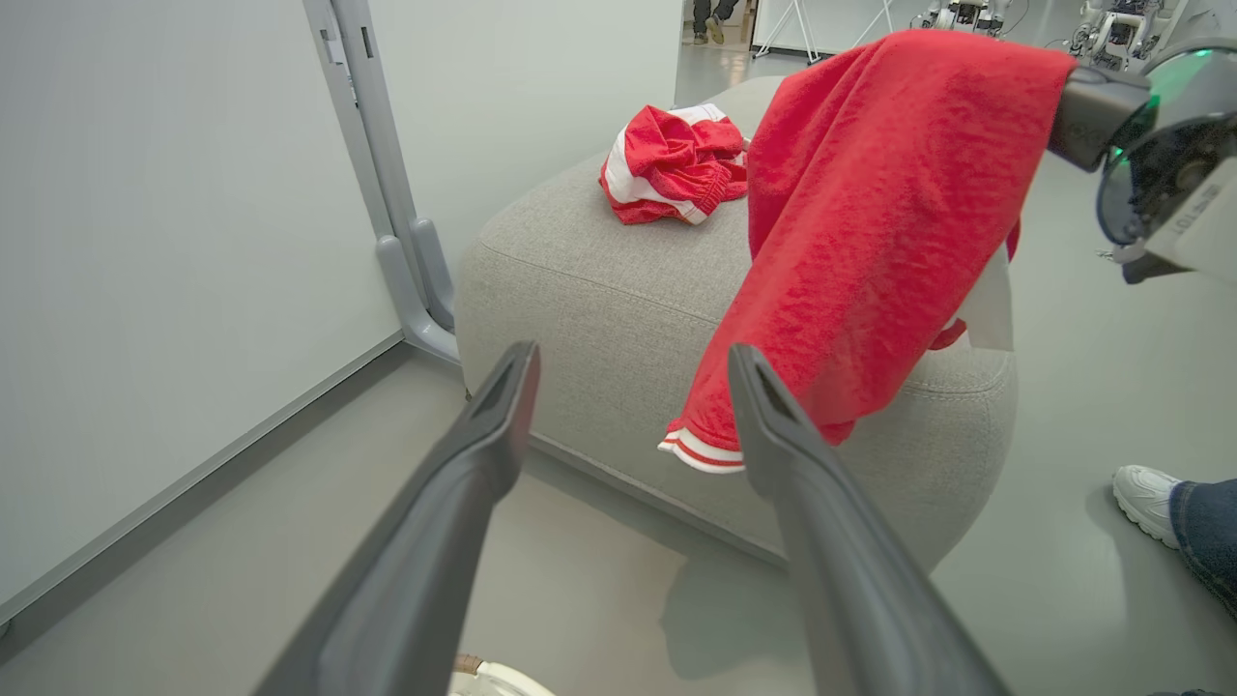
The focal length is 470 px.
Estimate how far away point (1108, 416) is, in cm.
75.2
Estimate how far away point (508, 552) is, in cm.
56.5
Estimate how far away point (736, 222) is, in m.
0.470
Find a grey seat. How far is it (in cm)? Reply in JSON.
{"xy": [616, 291], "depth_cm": 43.3}
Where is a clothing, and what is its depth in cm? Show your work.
Pixel: (672, 170)
Edge pixels: (673, 111), (673, 216)
Apparent size = 216 − 111 = 105 px
Actual size ≈ 10.7 cm
Depth = focal length × actual size ÷ apparent size = 470 × 10.7 ÷ 105 = 47.9 cm
